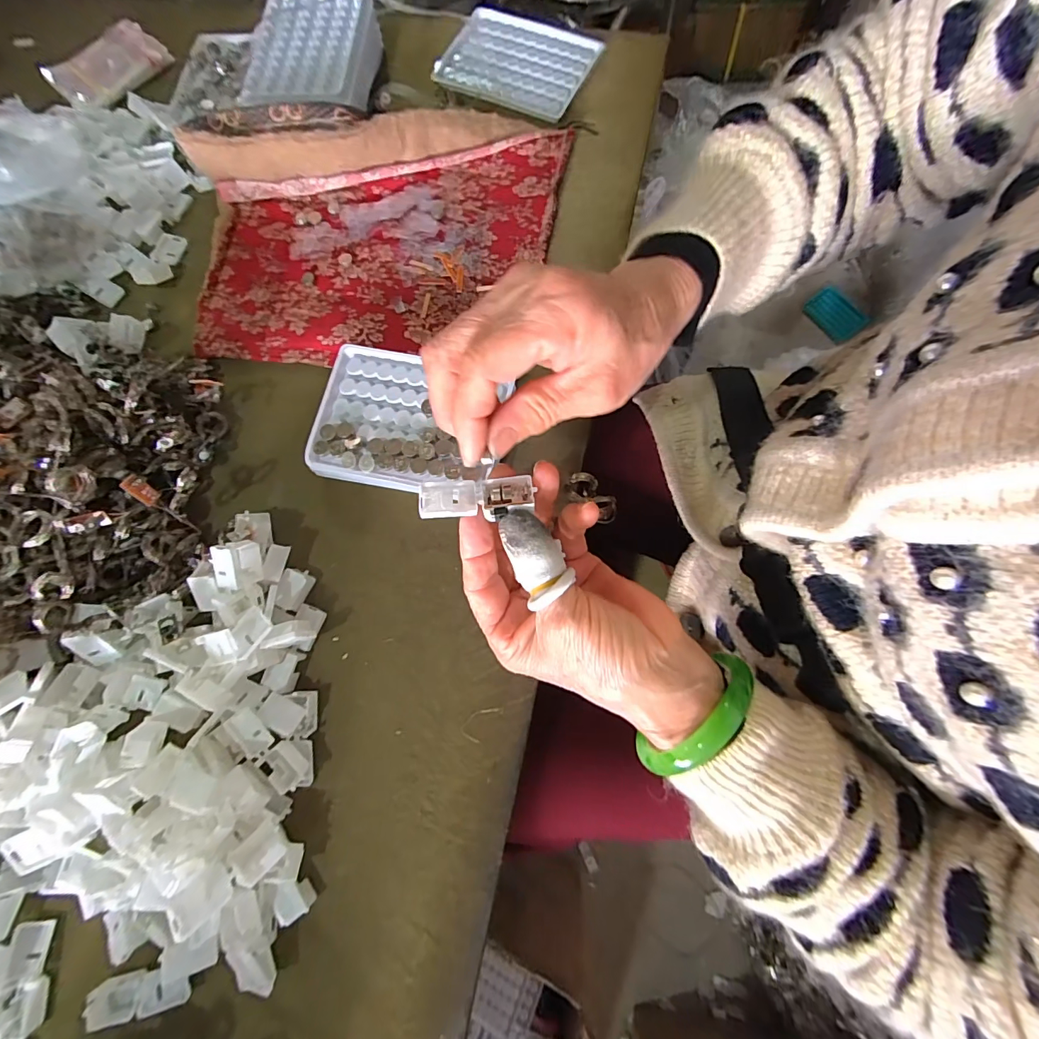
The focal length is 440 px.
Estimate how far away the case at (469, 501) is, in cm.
21.4
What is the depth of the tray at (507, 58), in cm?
39.8
